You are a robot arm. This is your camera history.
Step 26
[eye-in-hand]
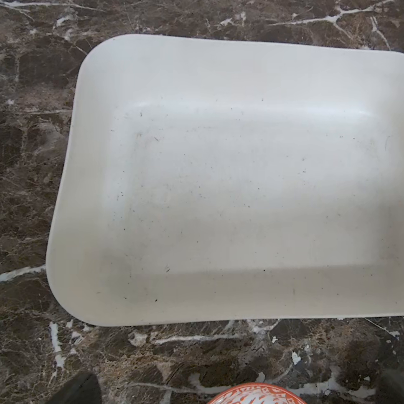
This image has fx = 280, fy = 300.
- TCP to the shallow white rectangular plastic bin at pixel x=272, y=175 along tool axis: 25.6 cm
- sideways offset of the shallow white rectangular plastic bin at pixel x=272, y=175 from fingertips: 4.5 cm to the right
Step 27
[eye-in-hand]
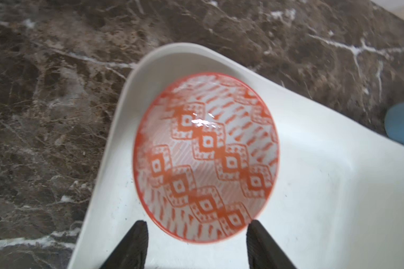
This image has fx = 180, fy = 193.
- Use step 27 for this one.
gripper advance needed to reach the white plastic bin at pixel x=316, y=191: 13.5 cm
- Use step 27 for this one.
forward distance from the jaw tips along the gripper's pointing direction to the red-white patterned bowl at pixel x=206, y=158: 7.2 cm
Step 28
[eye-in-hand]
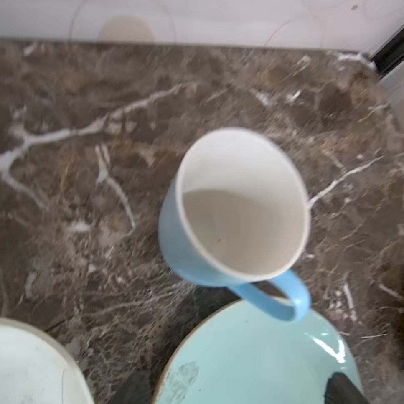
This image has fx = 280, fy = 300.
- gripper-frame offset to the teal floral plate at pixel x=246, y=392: 1.0 cm to the right, 12.3 cm down, 8.6 cm forward
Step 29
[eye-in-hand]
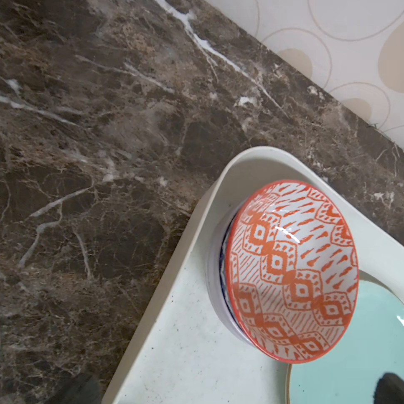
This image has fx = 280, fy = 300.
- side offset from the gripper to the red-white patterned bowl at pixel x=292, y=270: 5.0 cm to the right
